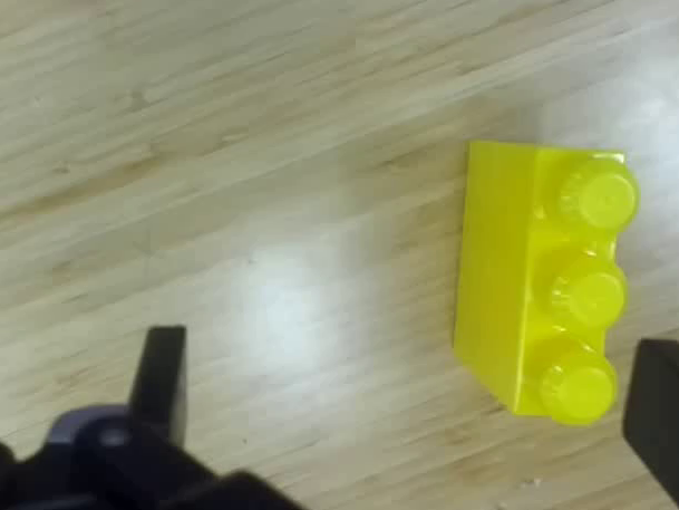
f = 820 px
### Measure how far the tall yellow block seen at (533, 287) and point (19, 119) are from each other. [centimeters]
21.8 cm

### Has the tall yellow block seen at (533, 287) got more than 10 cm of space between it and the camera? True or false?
True

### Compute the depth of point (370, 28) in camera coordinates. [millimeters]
347 mm

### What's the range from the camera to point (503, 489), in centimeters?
39.1 cm

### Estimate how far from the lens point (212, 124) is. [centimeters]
34.6 cm

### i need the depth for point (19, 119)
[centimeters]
33.6 cm

